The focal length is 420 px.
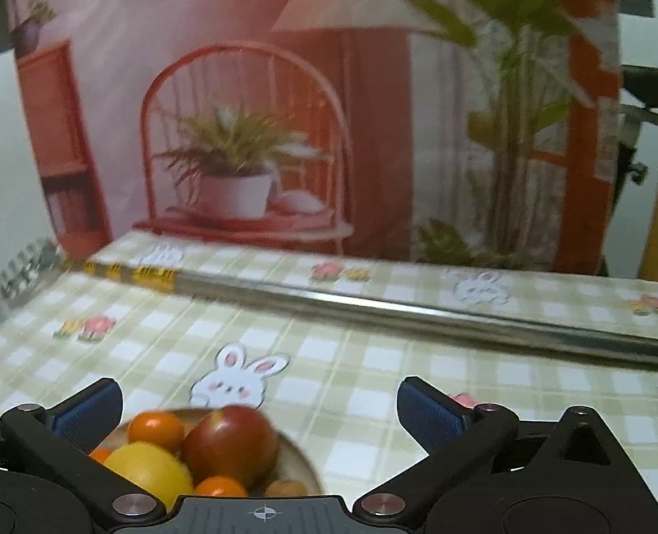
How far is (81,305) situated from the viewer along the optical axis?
0.55 metres

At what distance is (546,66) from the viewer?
2.095ft

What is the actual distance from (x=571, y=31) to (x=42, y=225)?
170.8 cm

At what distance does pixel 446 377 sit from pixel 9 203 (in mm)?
1572

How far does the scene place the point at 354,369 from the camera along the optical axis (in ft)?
1.43

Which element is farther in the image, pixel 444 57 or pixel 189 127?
pixel 189 127

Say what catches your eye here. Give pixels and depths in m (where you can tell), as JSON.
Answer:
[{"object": "lemon", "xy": [149, 469], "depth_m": 0.212}, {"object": "small brownish fruit", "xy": [285, 487]}, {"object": "bowl", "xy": [297, 458], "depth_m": 0.302}, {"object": "apple", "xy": [232, 444], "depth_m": 0.271}]

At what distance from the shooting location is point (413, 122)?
0.74 meters

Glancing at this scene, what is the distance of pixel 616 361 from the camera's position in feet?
1.34

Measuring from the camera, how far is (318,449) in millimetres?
343

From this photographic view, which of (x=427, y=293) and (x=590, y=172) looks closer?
(x=427, y=293)

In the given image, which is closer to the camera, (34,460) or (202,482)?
(34,460)

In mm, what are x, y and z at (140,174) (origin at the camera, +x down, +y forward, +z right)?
(-216, 879, -422)

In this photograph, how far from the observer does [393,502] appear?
66 mm

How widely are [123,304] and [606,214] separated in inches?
35.53

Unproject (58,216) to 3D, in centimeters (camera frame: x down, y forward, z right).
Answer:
(-14.3, 96.1, -71.3)

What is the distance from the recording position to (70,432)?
94 mm

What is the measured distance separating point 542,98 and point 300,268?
1.786 ft
